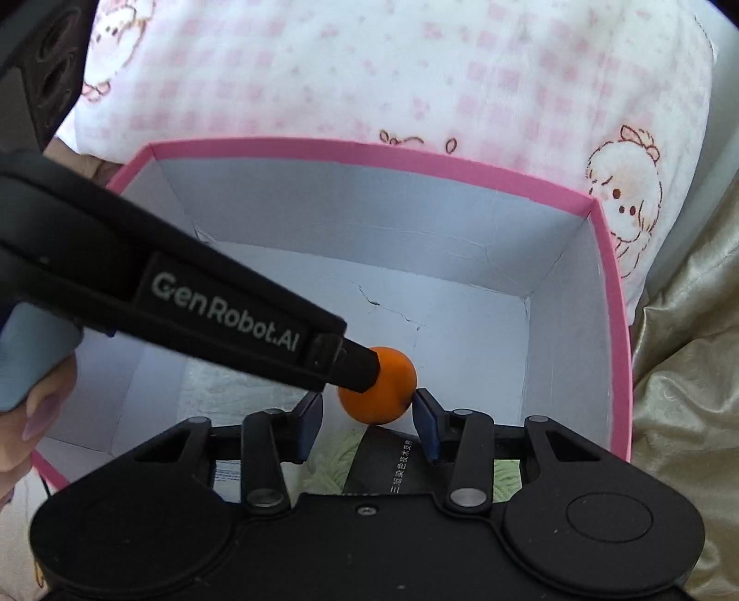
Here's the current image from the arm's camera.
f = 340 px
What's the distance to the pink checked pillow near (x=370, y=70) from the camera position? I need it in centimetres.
Close to 19.9 centimetres.
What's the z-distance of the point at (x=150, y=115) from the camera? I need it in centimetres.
It's about 20.6 centimetres away.
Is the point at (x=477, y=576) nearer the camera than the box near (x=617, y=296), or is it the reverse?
Should be the point at (x=477, y=576).
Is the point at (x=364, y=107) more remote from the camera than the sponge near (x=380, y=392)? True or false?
true
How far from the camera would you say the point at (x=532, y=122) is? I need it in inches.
The camera is 7.5 inches from the point at (x=532, y=122).
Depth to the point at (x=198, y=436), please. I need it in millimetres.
Its depth is about 77 millimetres.
